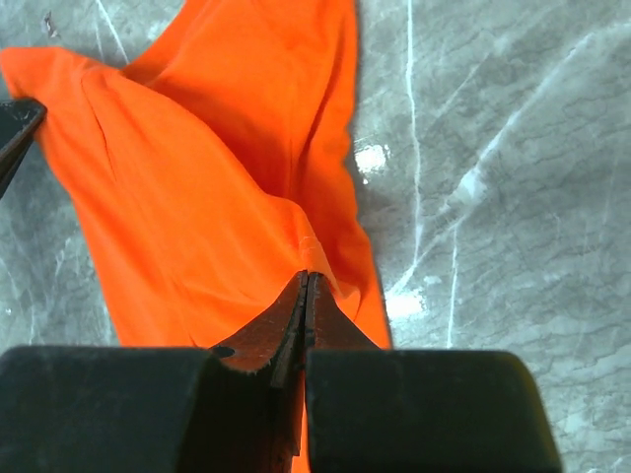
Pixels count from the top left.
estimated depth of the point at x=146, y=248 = 0.263 m.
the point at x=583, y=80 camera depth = 0.171 m.
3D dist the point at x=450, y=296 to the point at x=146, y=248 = 0.198 m.
